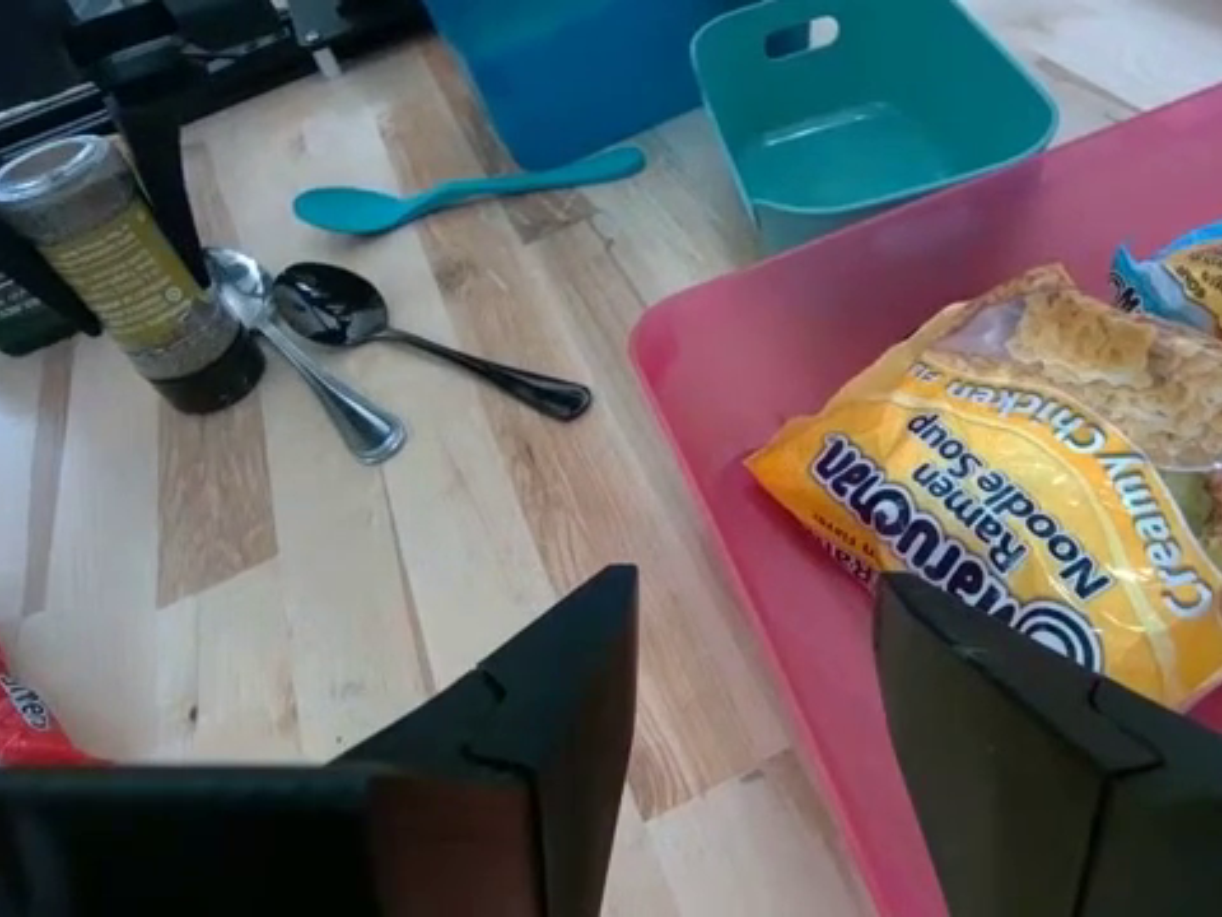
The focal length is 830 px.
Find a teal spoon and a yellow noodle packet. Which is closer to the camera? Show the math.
Teal spoon: at (454, 187), depth ≈ 41.2 cm
Yellow noodle packet: at (1052, 520), depth ≈ 19.4 cm
Depths: 19.4 < 41.2
Closer to the camera: yellow noodle packet
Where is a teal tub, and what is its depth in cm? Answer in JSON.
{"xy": [871, 115], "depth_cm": 38.3}
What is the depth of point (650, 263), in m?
0.358
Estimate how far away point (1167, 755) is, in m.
0.060
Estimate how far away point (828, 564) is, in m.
0.249
